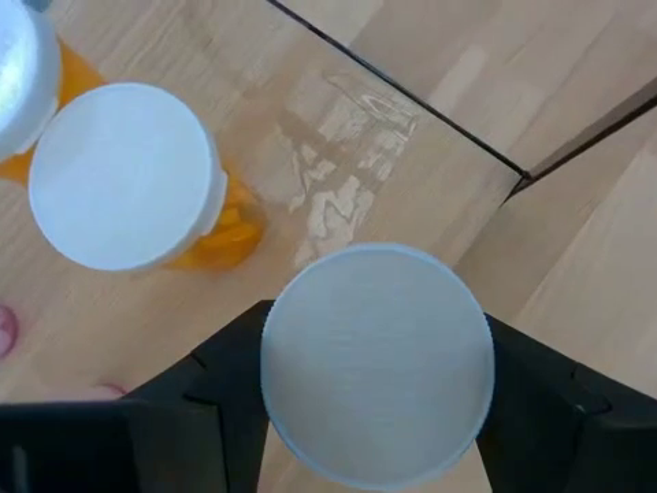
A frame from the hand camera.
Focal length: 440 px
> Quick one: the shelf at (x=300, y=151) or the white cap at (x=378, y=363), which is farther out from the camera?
The shelf
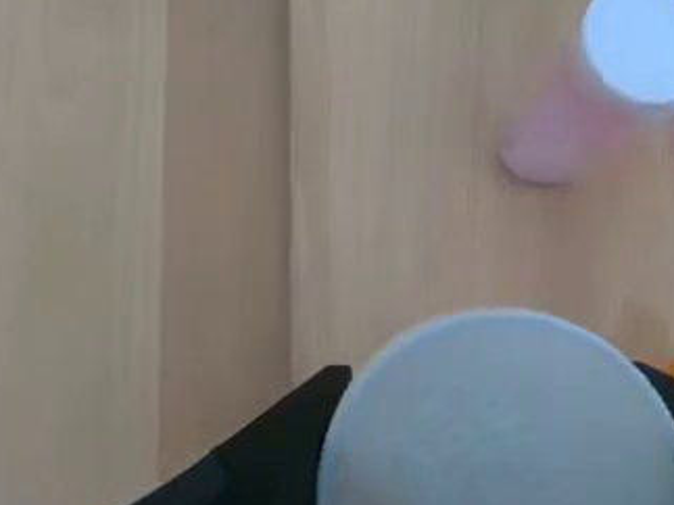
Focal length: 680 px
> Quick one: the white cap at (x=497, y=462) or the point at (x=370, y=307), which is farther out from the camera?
The point at (x=370, y=307)
